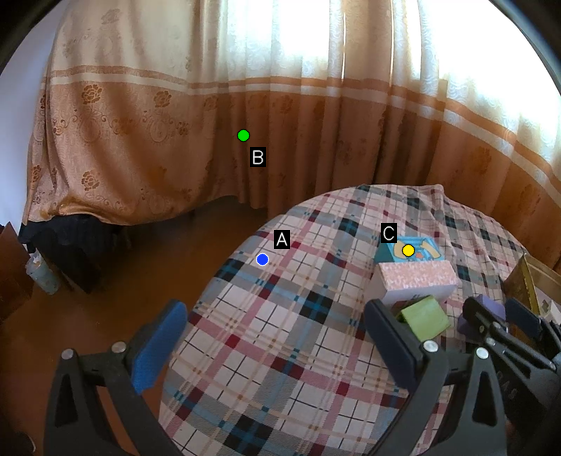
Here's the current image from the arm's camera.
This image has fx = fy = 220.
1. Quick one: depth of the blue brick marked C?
16.8 cm
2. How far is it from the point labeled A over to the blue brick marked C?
13.5 cm
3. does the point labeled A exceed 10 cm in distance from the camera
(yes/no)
Yes
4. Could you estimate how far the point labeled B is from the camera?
97.4 cm
